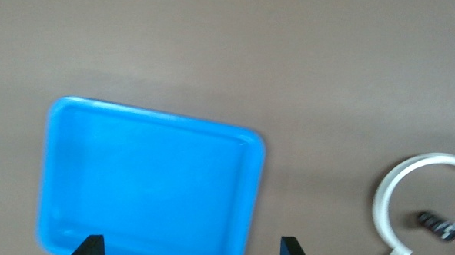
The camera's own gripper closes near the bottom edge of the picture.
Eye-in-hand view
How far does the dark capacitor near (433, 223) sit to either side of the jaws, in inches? Right: 12.9 in.
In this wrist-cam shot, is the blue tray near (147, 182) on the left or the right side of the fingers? Left.
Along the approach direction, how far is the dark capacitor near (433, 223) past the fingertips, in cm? Approximately 25.1 cm.
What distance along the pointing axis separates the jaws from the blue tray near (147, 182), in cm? Approximately 31.8 cm.
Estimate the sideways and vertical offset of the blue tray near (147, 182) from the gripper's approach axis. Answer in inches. Left: 3.7 in, down: 1.4 in.
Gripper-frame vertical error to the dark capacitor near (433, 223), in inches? Down: 3.1 in.
